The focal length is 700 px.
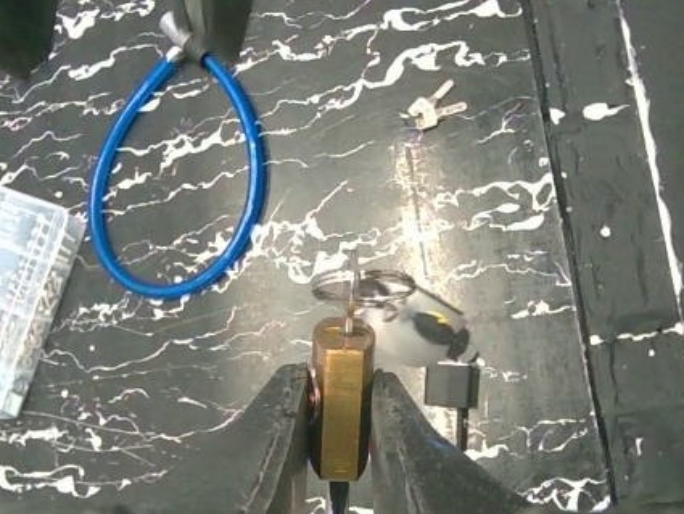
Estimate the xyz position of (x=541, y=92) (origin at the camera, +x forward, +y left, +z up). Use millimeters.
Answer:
(532, -151, 123)

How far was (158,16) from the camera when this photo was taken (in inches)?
26.37

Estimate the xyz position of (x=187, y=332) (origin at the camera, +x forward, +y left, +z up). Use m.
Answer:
(0.590, 0.131, -0.065)

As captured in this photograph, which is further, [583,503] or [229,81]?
[229,81]

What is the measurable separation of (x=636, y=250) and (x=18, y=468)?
554 millimetres

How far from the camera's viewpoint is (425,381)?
50.5cm

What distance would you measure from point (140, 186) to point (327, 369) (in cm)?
54.8

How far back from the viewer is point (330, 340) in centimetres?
13.1

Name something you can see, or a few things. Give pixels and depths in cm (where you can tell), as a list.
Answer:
- ring (370,289)
- brass padlock (338,419): 12.6 cm

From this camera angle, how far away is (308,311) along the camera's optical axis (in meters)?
0.557

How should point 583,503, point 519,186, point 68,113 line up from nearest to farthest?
point 583,503 < point 519,186 < point 68,113

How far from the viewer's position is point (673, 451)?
451 mm

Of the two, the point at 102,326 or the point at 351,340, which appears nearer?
the point at 351,340

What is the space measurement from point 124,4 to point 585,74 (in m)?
0.437

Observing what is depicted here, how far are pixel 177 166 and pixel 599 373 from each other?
0.392 m

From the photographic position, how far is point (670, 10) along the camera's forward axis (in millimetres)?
511

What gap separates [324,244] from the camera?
1.853ft

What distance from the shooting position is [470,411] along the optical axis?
0.500m
